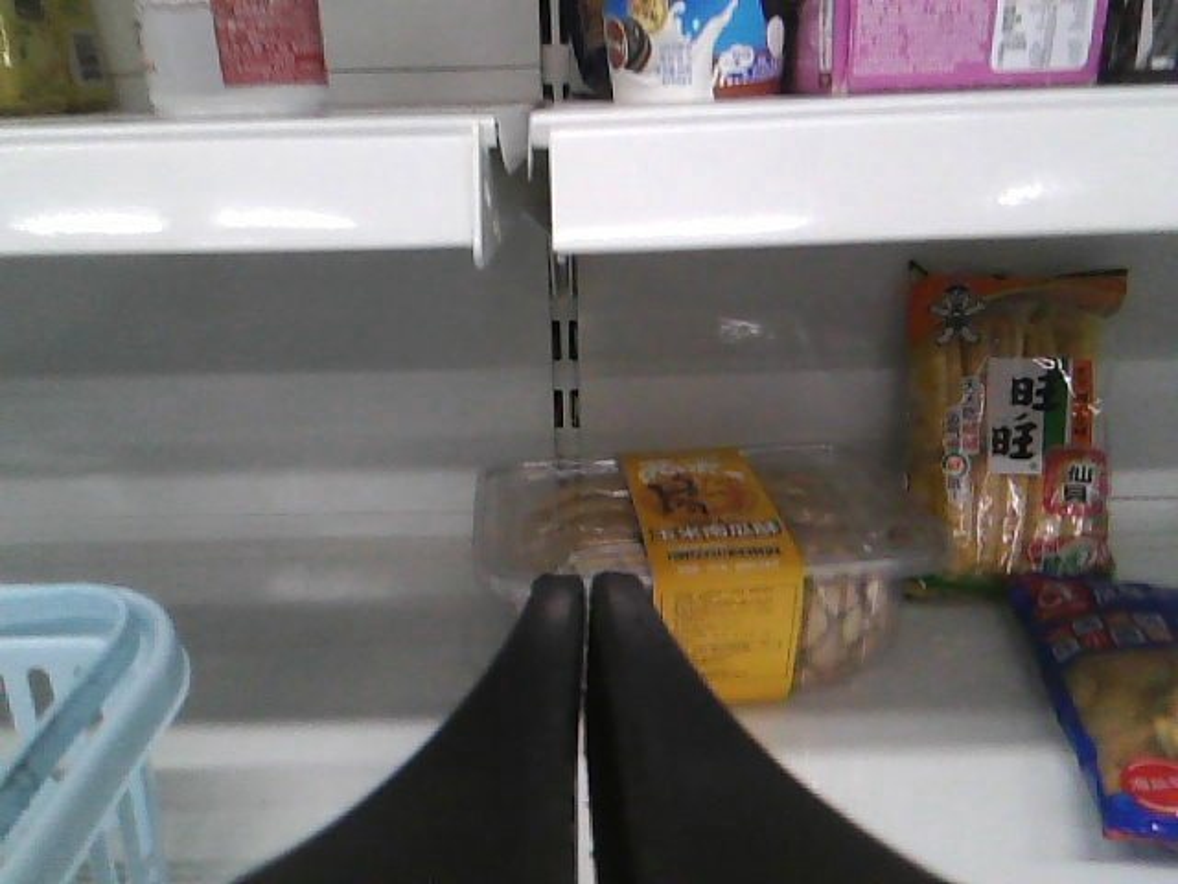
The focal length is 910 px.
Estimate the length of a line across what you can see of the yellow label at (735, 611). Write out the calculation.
Physical span: about 15.0 cm
Edges: (696, 451), (758, 701)
Apparent span = sqrt((758 - 696)^2 + (701 - 451)^2) = 258 px
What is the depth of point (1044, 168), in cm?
21.4
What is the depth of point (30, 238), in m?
0.242
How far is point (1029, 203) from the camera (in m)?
0.215
